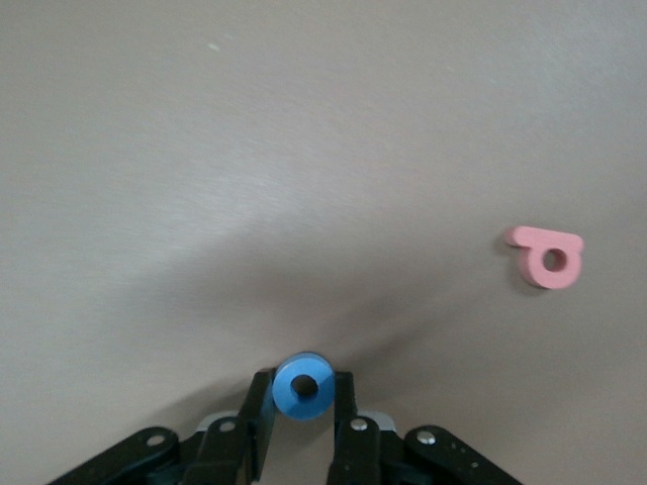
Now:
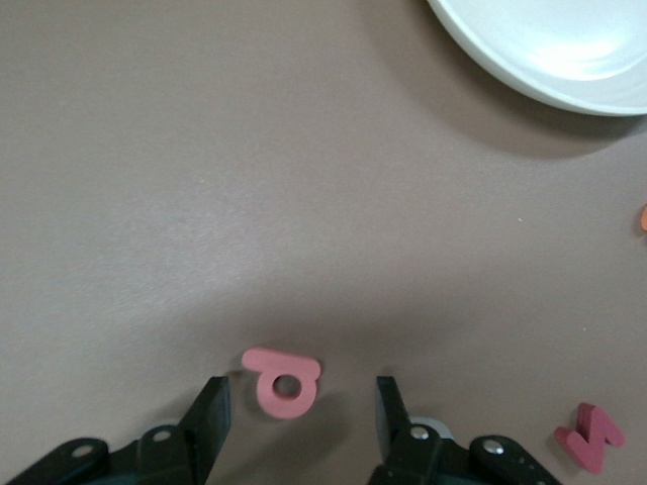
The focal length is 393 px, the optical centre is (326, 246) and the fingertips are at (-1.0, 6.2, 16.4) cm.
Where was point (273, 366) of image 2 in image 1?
[541, 241]
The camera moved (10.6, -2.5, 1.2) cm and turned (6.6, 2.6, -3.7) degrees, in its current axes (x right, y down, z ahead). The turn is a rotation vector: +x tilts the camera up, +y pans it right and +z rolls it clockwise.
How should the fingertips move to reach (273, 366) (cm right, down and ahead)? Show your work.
Same point in image 1: (541, 241)
Lens distortion: small
Without the rotation = (541, 241) rotated by (-6.6, -2.6, 3.7) degrees = (518, 299)
Shift in x = 518 - 273 = 245 px
Pixels from centre = 518 - 326 = 192 px
Depth = (focal length * move right - pixels from centre * move ahead) / shift = (393 * 10.6 - 192 * 1.2) / 245 = (4165.8 - 230.4) / 245 = 3935.4 / 245 = 16.1 cm
Right of the camera = (x - centre x) * depth / focal length = (273 - 326) * 16.1 / 393 = -2.2 cm
Down from the camera = (y - centre y) * depth / focal length = (366 - 246) * 16.1 / 393 = 4.9 cm
From the fingertips = (right, down, depth) - fingertips = (-2.2, 4.9, 16.1) - (-1.0, 6.2, 16.4) = (-1.2, -1.3, -0.3) cm
If I closed now, would that point be between the fingertips? maybe
